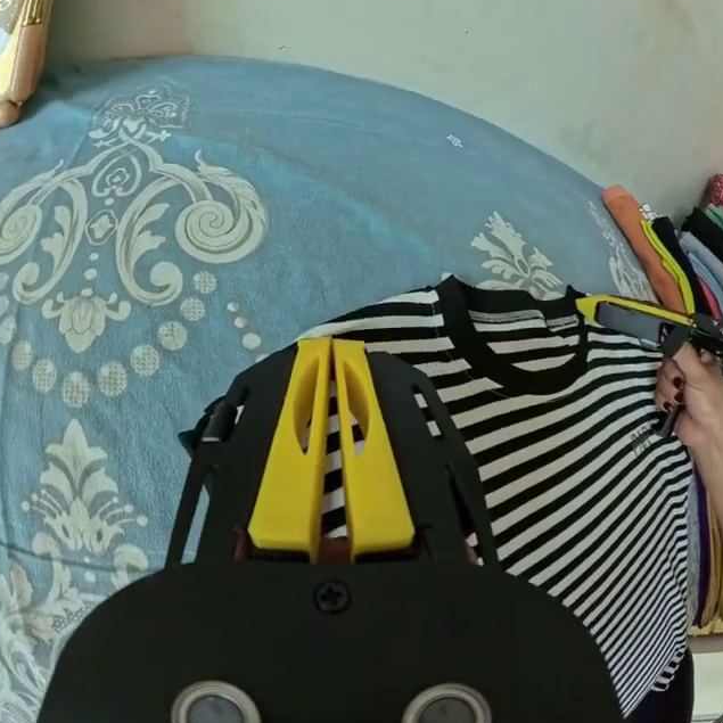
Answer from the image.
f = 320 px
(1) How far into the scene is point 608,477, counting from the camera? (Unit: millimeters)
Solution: 302 millimeters
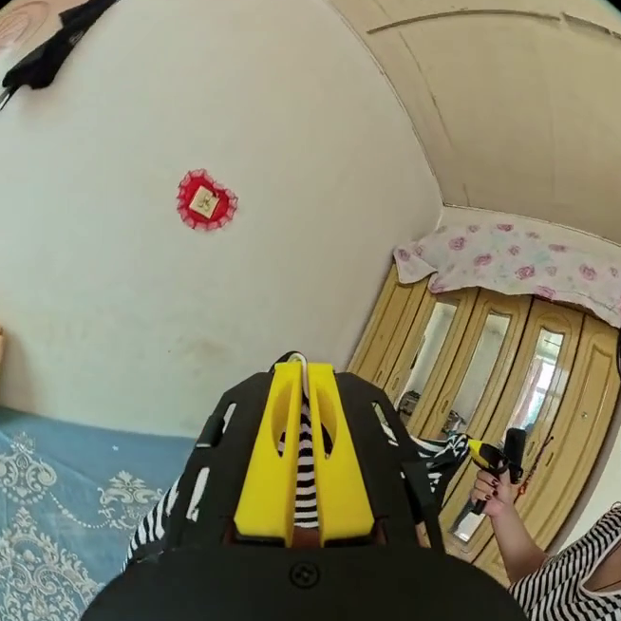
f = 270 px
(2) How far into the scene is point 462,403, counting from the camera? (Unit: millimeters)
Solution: 1804 millimeters
